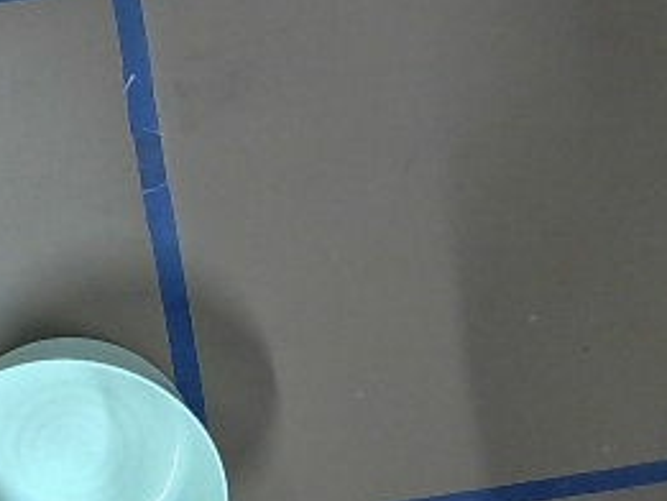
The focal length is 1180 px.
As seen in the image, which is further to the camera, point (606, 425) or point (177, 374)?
point (606, 425)

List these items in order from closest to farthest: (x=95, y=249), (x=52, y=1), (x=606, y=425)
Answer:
1. (x=52, y=1)
2. (x=95, y=249)
3. (x=606, y=425)

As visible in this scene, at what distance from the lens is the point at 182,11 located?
421 millimetres

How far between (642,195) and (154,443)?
21.4 cm

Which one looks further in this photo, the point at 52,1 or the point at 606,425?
the point at 606,425

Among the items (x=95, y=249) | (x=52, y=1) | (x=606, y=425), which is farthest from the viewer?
(x=606, y=425)

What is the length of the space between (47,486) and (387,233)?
0.171m

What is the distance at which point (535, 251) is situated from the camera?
475 mm

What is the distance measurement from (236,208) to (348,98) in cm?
6.0

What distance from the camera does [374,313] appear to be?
0.475 meters

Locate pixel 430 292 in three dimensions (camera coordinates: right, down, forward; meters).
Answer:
(0.037, 0.016, 0.475)

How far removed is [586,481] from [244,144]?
0.669ft

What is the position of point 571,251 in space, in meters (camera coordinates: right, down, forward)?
(0.091, 0.000, 0.477)

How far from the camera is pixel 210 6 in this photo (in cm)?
42.2

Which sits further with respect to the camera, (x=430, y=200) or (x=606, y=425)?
(x=606, y=425)

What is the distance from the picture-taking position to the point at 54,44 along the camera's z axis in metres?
0.418

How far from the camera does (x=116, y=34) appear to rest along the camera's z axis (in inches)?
16.54

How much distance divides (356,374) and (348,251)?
52mm

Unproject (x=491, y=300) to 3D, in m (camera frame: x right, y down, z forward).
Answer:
(0.061, 0.019, 0.480)

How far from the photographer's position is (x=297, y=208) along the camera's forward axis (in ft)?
1.491

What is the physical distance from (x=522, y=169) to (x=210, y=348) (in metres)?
0.139

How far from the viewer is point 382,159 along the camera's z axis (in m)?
0.452

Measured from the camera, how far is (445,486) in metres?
0.507
